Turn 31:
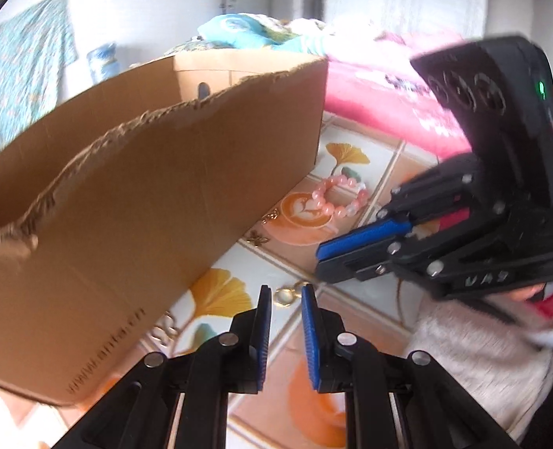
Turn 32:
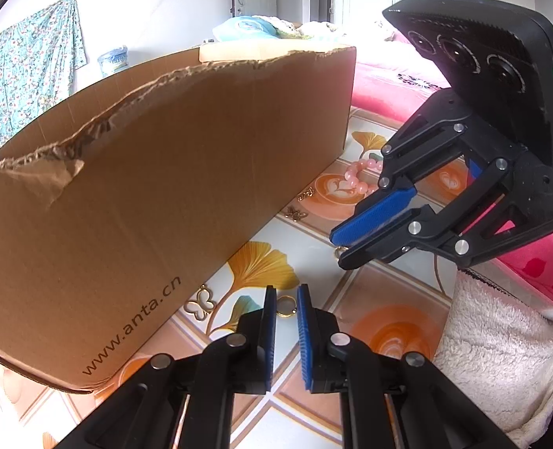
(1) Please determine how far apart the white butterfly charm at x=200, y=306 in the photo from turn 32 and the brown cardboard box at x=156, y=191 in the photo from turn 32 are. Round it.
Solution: 7 centimetres
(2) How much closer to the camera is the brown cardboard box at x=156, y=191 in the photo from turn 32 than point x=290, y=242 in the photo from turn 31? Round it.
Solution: 9 centimetres
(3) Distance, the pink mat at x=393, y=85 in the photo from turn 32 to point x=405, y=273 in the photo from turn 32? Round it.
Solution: 39 centimetres
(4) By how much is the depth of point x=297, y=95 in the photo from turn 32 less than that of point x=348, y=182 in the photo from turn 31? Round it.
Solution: 9 centimetres
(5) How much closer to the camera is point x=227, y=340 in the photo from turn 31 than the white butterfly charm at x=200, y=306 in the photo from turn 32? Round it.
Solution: 5 centimetres
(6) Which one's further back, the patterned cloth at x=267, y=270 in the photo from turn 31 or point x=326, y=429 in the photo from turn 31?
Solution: the patterned cloth at x=267, y=270 in the photo from turn 31
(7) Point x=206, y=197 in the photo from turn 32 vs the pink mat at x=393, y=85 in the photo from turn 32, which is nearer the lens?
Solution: point x=206, y=197 in the photo from turn 32
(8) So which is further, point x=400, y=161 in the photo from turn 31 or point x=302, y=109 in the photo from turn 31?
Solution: point x=400, y=161 in the photo from turn 31
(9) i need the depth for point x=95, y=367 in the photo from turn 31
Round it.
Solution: 9 centimetres
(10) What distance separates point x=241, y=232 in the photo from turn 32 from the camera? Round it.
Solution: 15 centimetres
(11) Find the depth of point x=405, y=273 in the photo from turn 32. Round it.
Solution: 13 centimetres
